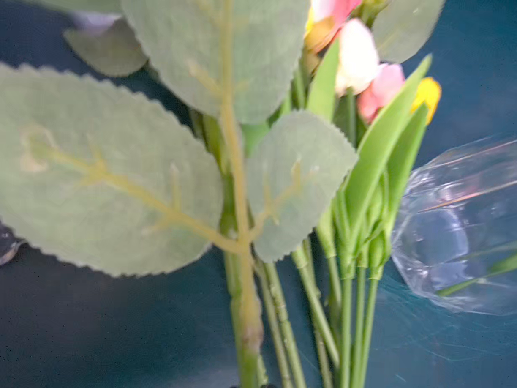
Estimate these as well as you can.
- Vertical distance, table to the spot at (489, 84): 0 mm
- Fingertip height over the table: 73 mm
